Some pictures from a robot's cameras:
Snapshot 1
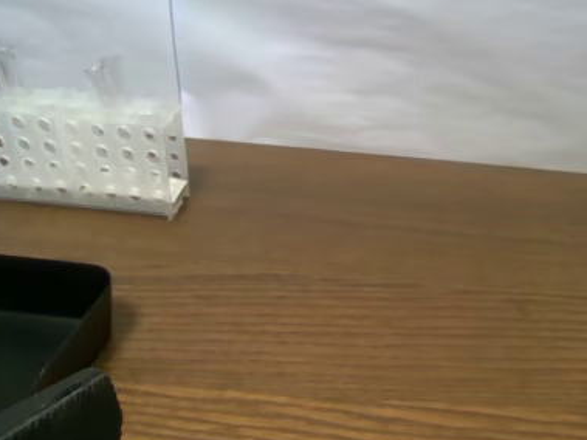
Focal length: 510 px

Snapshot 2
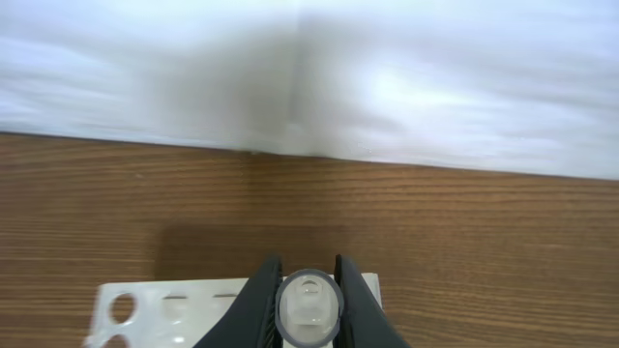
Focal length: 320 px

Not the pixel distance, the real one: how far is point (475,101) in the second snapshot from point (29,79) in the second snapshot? around 379 mm
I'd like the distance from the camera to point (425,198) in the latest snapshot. around 347 mm
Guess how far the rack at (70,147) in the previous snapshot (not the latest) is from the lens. around 465 mm
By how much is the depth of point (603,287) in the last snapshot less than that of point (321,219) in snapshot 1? 165 mm
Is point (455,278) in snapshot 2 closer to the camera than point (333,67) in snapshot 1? yes
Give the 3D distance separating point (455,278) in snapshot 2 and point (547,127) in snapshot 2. around 169 mm
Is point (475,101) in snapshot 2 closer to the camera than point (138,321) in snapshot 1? yes
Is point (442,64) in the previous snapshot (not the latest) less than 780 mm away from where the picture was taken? yes
